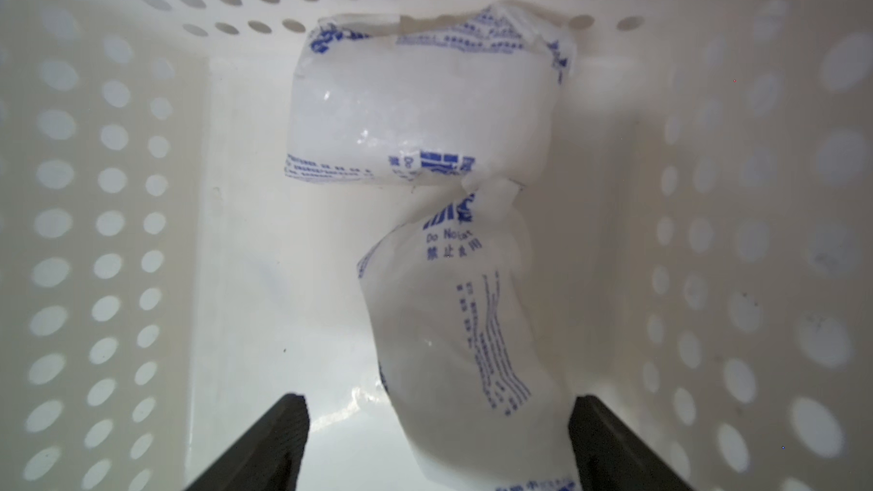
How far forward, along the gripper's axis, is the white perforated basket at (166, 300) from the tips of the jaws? 4.8 cm
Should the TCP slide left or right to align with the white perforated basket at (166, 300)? left
